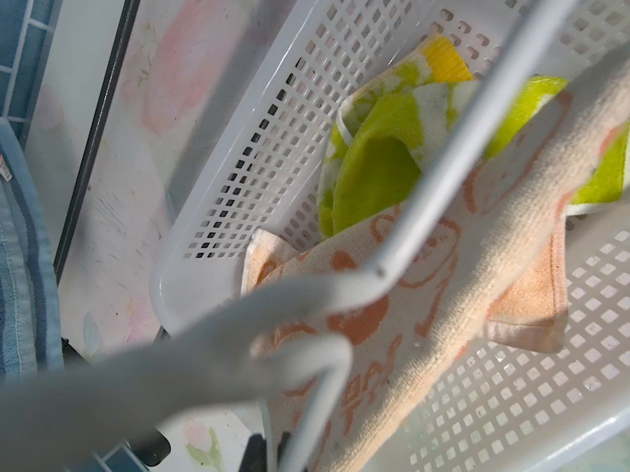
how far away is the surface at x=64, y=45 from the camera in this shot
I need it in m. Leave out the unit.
0.369
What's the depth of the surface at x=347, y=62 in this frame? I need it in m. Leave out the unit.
0.246
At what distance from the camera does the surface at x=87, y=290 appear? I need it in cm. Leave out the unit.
41.4
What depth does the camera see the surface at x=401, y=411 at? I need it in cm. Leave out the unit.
10.4
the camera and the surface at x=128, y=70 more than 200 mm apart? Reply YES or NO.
YES
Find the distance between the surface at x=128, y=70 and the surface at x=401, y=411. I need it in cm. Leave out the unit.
40.0
